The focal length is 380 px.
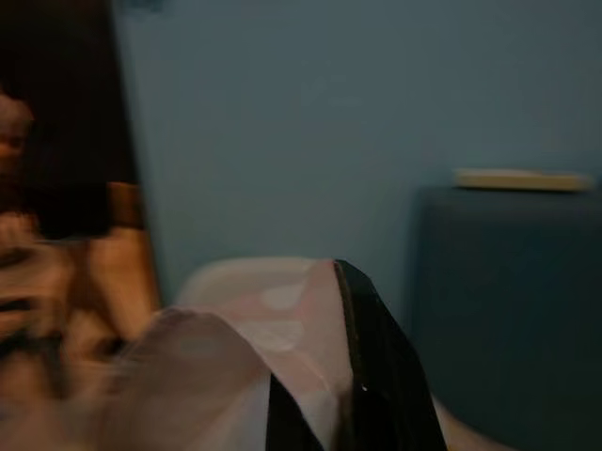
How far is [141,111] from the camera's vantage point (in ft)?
1.917

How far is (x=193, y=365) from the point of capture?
105 mm

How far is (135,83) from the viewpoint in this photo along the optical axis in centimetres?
57.2

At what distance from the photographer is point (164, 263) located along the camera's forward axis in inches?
25.87

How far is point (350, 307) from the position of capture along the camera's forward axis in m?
0.075

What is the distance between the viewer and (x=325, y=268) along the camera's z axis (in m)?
0.093

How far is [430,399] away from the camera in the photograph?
64 millimetres

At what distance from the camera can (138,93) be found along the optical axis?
0.576 meters
